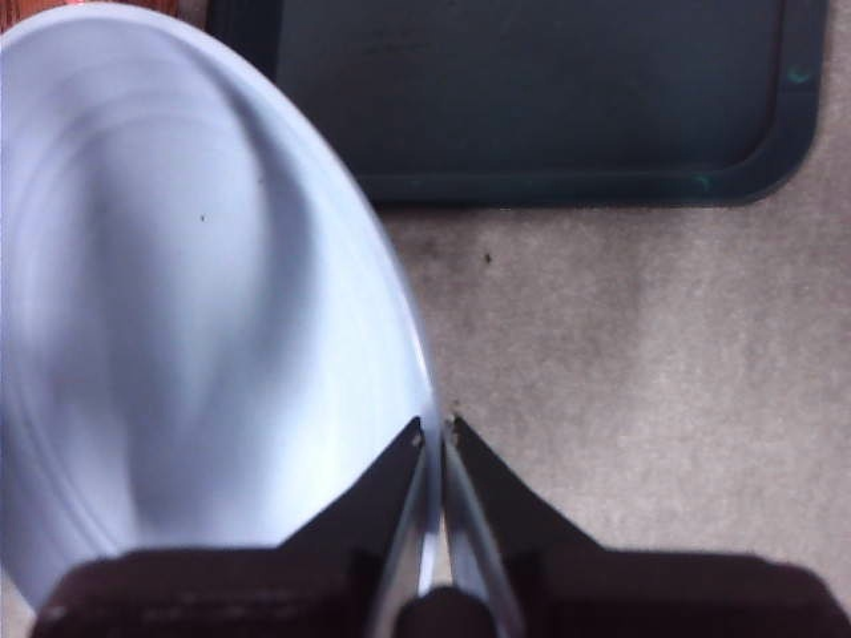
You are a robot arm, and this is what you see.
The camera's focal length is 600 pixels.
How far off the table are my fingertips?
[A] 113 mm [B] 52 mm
[A] 113 mm
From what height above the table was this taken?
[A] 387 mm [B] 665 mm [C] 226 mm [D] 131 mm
[C] 226 mm
